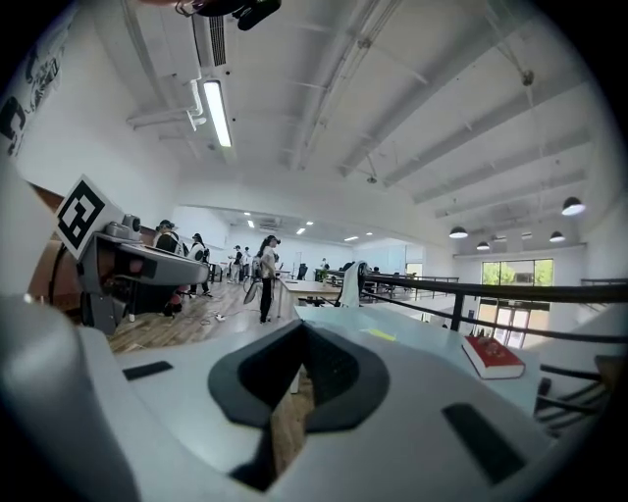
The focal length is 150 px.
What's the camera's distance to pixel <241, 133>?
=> ~2.45 m.
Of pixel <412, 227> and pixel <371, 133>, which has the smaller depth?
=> Pixel <371, 133>.
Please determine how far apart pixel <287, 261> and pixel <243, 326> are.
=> ~3.10 m.
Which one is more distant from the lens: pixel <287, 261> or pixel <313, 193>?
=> Pixel <287, 261>.
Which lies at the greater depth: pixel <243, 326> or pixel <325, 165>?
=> Pixel <325, 165>.
